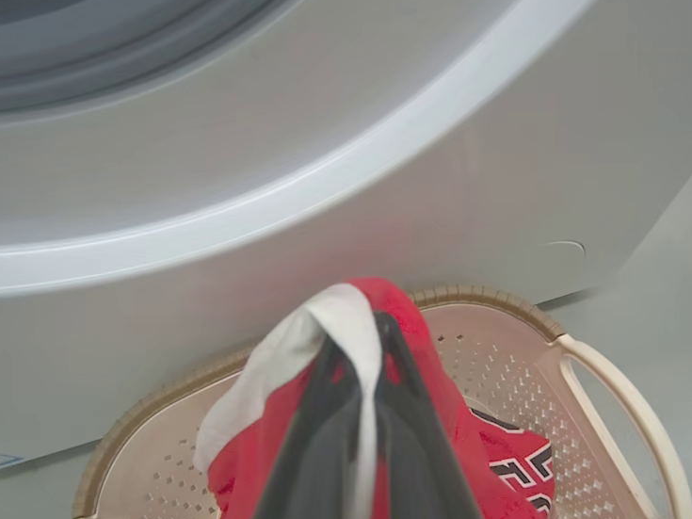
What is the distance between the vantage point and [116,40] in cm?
14.1

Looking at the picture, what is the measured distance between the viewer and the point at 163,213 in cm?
19.2

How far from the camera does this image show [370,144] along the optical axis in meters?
0.186

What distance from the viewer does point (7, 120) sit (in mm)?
148

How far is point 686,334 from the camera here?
0.416 m

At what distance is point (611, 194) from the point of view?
0.255 metres

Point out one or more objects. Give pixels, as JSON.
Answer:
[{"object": "basket", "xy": [629, 420]}, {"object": "grey rubber gasket", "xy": [37, 55]}]
